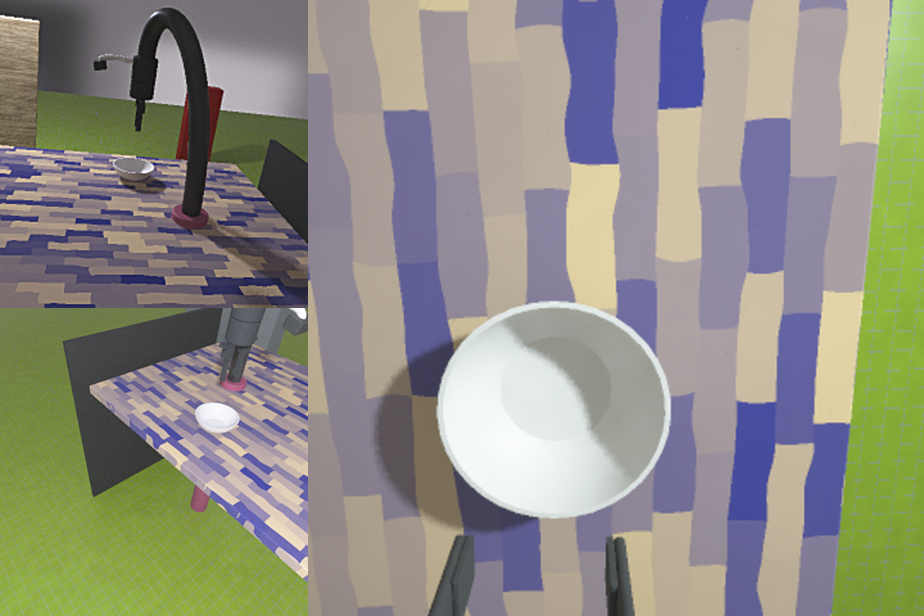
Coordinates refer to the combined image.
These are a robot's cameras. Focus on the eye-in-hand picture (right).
more distant of point (448,283) / point (921,317): Point (921,317)
more distant of point (695,62) / point (768,455): Point (768,455)
more distant of point (778,84) / point (895,51): Point (895,51)
measured depth of the bowl near (553,409): 31.8 cm
range point (895,51) to the bowl near (553,409): 100.9 cm
